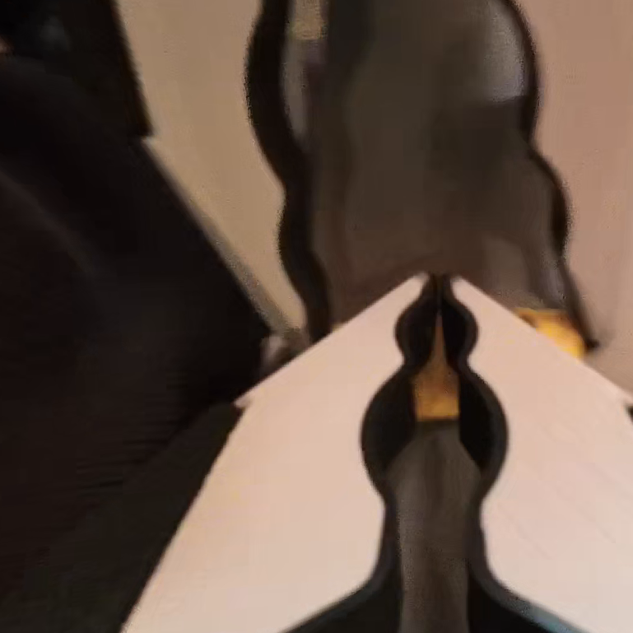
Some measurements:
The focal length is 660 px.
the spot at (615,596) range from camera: 2.5 inches
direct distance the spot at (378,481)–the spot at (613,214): 2.8 inches
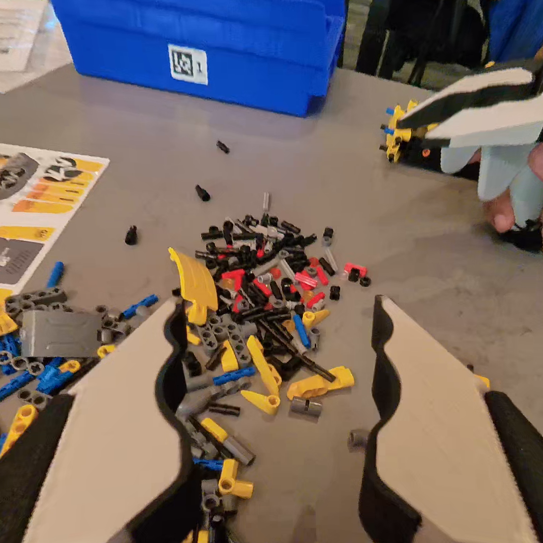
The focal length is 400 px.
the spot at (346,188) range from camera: 15.1 inches
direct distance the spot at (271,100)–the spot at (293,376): 13.8 inches
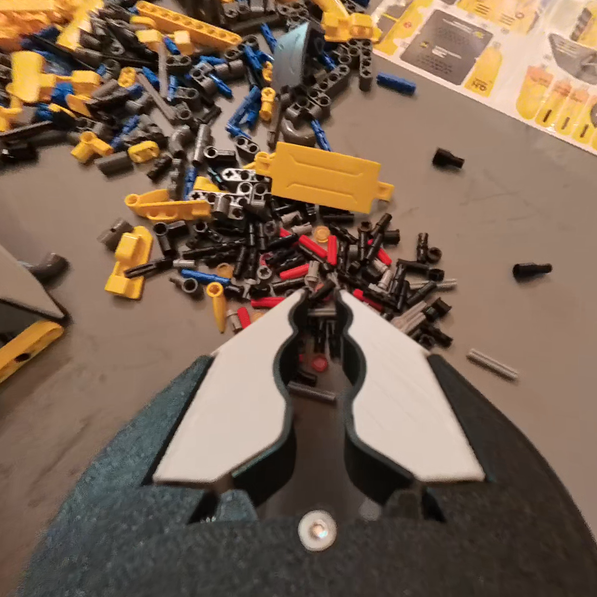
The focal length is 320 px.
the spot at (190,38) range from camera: 8.7 inches
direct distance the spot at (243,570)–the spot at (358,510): 4.0 inches
